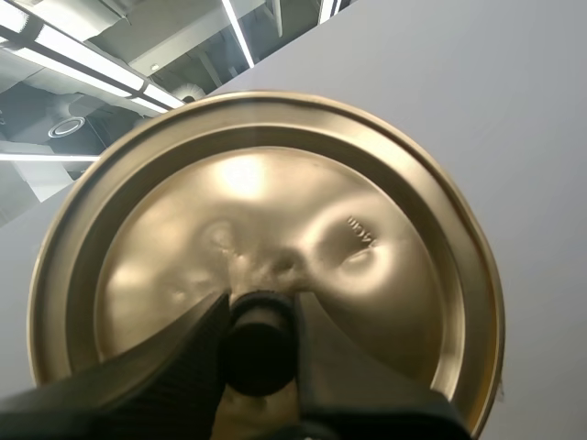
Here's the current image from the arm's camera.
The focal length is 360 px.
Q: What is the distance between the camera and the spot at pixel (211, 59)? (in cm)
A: The distance between the lens and the spot at pixel (211, 59) is 201.4 centimeters.
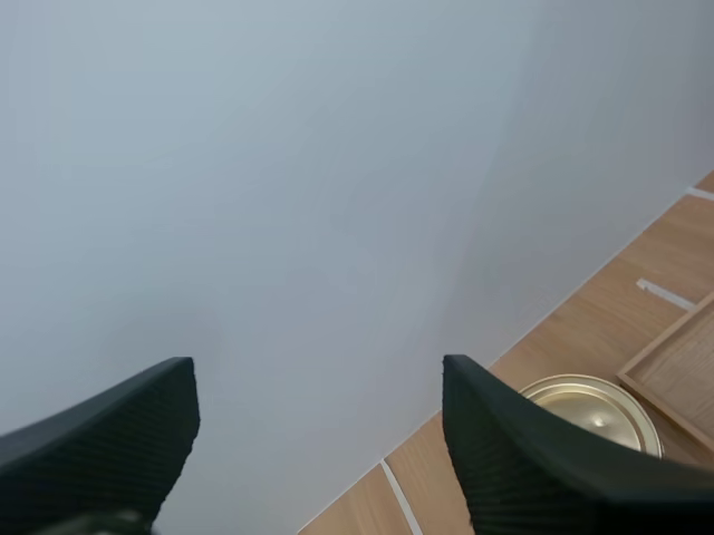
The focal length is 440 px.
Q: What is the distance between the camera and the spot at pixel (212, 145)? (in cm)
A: The distance between the lens and the spot at pixel (212, 145) is 36.8 centimeters.
